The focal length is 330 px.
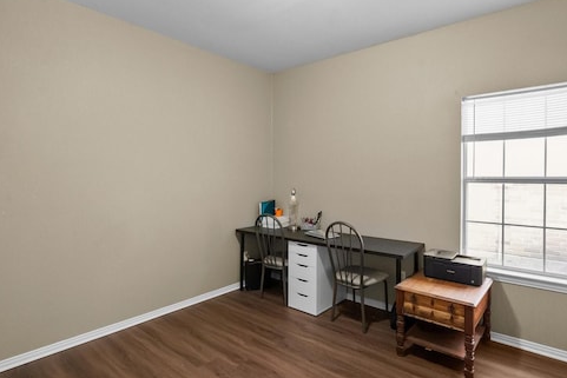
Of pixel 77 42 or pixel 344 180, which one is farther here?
pixel 344 180

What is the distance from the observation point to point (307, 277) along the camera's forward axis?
3.35 m

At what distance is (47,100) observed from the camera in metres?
2.57

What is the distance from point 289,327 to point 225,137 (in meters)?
2.16

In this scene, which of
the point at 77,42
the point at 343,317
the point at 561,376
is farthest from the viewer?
the point at 343,317

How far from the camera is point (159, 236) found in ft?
10.9

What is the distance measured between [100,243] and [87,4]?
195cm

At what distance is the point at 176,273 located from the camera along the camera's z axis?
347 centimetres

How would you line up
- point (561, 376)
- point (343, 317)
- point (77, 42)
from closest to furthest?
point (561, 376) → point (77, 42) → point (343, 317)

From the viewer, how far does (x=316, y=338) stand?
2848 millimetres

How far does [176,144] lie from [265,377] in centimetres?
226

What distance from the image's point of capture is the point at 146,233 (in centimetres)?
321

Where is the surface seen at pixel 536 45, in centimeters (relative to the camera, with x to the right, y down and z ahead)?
(195, -111, 246)

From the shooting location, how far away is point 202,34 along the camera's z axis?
3.21m

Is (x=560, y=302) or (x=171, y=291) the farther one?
(x=171, y=291)

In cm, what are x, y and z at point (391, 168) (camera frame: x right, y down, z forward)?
(110, -21, 332)

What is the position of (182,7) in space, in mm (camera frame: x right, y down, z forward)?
(-817, -1475, 2686)

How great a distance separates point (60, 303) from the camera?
271 centimetres

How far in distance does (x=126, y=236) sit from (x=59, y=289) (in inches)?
24.4

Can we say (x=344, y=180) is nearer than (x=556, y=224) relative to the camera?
No

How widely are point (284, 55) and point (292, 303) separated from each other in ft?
8.89

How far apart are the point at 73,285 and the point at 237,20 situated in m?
2.60

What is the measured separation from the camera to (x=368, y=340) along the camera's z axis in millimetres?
2788
